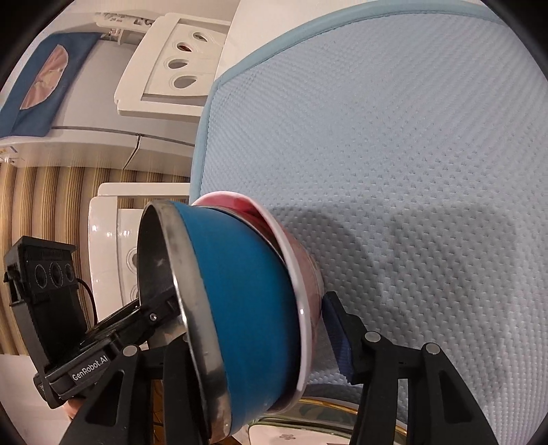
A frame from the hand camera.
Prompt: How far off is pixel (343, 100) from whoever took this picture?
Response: 12.9 cm

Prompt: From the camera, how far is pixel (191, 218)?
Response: 7.5 cm

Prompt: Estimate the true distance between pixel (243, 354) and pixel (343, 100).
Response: 17.2 cm

